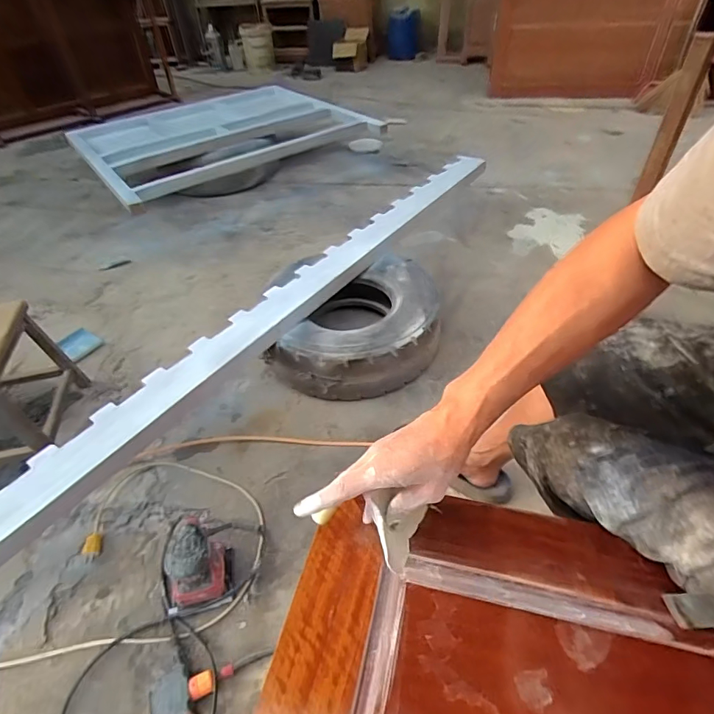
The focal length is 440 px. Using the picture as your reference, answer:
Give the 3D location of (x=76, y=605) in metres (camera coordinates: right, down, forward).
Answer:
(-0.521, 0.461, 0.815)

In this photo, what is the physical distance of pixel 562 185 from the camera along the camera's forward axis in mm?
1911

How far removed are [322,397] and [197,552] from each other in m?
0.468

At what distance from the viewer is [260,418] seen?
1.096 meters

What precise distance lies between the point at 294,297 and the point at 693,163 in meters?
0.896

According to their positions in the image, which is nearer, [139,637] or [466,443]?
[466,443]

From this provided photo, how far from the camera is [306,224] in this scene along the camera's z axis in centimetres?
181.0

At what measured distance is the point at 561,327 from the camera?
0.372 metres

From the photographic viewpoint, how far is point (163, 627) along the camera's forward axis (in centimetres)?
78.5

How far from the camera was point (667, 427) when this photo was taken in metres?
0.525

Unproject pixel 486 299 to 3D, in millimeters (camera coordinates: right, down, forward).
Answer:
(405, -178, 1369)

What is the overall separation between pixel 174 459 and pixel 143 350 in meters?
0.413

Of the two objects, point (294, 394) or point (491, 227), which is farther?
point (491, 227)

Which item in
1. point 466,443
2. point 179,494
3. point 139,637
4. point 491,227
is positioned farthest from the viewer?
point 491,227

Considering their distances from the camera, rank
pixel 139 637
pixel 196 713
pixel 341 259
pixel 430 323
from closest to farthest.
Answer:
pixel 196 713, pixel 139 637, pixel 430 323, pixel 341 259

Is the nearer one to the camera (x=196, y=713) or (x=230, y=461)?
(x=196, y=713)

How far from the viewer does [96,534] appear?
903 millimetres

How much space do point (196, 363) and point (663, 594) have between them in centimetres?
88.1

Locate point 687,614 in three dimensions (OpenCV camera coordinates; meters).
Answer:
(0.290, 0.226, 0.385)

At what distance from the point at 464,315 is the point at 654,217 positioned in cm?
99.6

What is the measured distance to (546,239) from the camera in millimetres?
1592

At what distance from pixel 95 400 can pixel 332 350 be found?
2.196 ft

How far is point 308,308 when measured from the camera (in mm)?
1142
